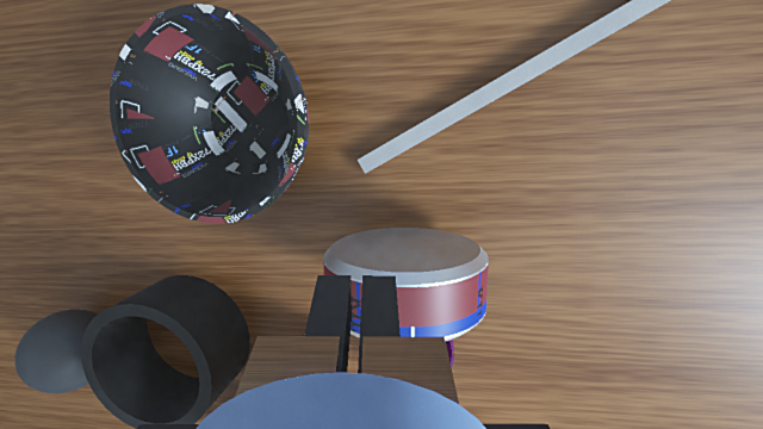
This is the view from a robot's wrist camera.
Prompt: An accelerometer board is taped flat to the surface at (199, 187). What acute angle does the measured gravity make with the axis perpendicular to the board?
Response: around 63°

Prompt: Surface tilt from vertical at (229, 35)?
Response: around 25°

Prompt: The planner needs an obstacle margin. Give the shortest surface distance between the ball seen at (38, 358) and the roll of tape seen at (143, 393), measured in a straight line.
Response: around 0.5 centimetres

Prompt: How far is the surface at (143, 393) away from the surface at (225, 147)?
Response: around 18.3 centimetres

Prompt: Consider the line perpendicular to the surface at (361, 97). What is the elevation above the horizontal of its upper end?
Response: around 90°

